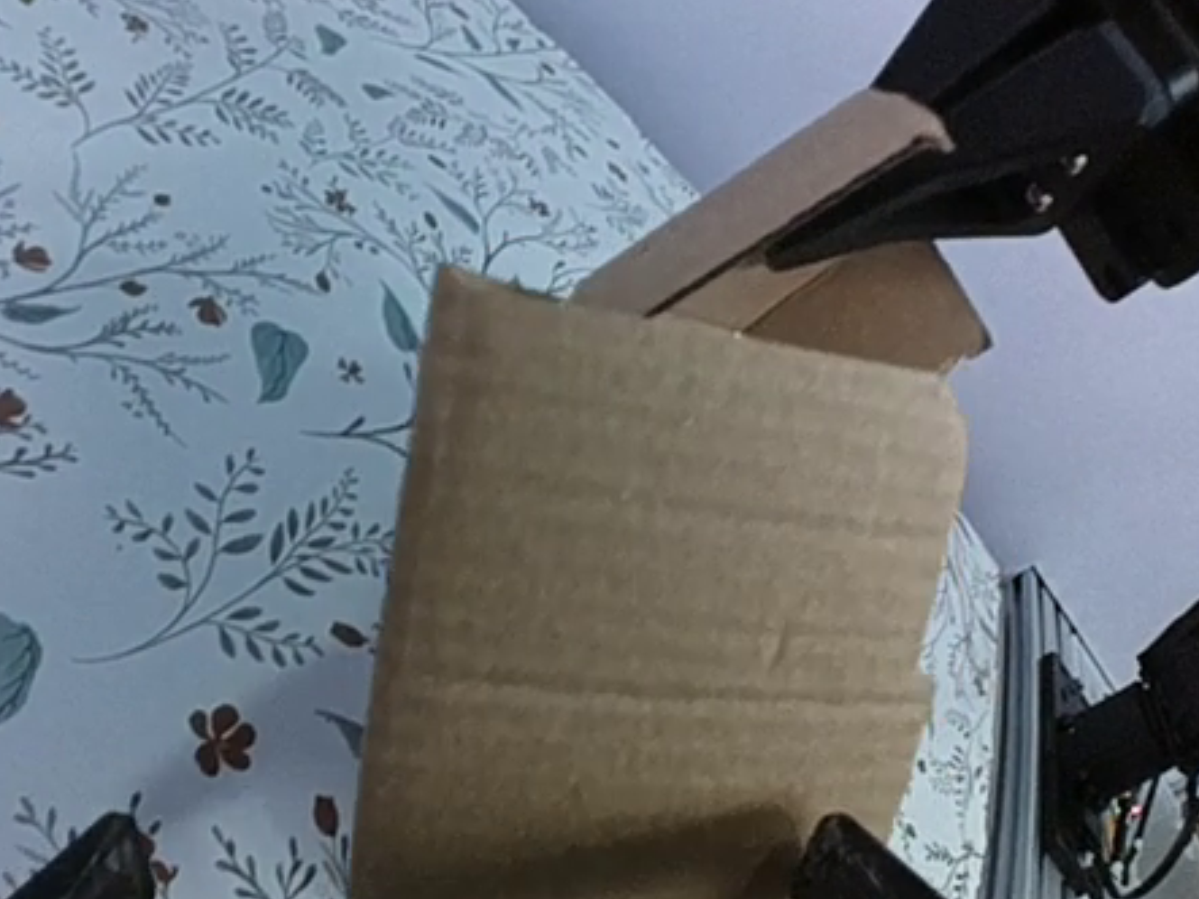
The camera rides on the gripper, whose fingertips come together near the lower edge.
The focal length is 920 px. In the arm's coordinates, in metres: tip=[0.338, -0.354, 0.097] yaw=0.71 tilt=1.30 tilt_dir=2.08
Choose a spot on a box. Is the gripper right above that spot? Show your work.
Box: pixel (677, 523)
Spot straight below the gripper: (477, 877)
Offset right in the picture: about -0.005 m, after correcting for the viewing angle (in raw pixels, the point is right of the landing spot)
Offset up in the picture: about 0.024 m
Picture right, in the arm's axes = (cos(yaw), sin(yaw)) = (cos(0.71), sin(0.71)) = (0.758, 0.652)
Picture up, in the arm's axes = (-sin(yaw), cos(yaw)) = (-0.652, 0.758)
Move = offset right * picture right + offset up * picture up = -0.005 * (0.758, 0.652) + 0.024 * (-0.652, 0.758) = (-0.019, 0.015) m
Target = tip + move = (0.338, -0.354) + (-0.019, 0.015) = (0.319, -0.339) m
Distance to move = sqrt((-0.019)^2 + 0.015^2) = 0.024 m
Lined up (within 0.02 m)? 0.024 >= 0.02, so no
